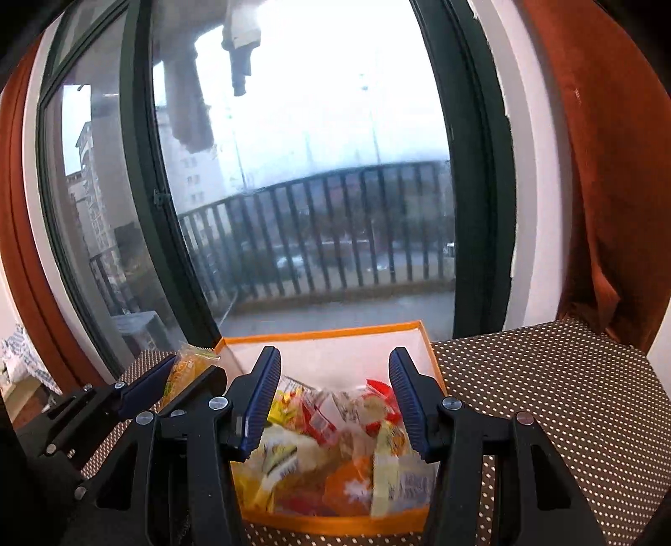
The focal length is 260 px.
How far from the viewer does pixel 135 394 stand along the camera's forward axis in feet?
0.33

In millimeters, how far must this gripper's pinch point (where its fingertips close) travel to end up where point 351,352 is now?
227

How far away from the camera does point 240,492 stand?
0.16 meters

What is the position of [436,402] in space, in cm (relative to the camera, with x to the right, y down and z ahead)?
(3.5, 3.9, 7.8)

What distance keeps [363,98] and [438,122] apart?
0.17m

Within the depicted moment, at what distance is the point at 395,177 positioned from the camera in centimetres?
50.3

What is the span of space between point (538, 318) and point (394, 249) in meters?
0.38

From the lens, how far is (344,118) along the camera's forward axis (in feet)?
1.49

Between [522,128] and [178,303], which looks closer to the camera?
[522,128]

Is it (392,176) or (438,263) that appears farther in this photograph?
(438,263)

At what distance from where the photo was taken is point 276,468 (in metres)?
0.18

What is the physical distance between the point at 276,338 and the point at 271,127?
44.3cm

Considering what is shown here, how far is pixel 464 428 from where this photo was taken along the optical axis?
0.06m

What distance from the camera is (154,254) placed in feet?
1.86

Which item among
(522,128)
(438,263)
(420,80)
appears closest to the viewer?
(522,128)

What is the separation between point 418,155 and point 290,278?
1.389 ft

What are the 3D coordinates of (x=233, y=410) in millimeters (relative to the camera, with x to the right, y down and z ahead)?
(-33, 40, 72)

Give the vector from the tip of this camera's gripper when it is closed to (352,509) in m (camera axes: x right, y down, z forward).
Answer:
(0.015, 0.152, 0.031)

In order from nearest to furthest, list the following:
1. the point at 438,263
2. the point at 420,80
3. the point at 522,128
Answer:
the point at 522,128
the point at 420,80
the point at 438,263

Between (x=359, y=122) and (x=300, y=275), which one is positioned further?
(x=300, y=275)

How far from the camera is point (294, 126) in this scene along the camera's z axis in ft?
1.54

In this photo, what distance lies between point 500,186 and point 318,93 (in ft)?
1.38

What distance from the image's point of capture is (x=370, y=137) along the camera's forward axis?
0.47 meters

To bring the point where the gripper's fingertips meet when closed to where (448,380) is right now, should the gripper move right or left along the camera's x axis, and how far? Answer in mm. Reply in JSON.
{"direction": "right", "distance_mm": 176}

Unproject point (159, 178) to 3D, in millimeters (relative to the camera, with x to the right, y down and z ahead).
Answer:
(-459, -290, 522)

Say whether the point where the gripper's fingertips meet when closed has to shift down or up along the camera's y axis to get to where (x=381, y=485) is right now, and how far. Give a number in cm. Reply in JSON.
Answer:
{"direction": "down", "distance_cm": 12.9}

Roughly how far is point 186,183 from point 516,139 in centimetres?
75.9
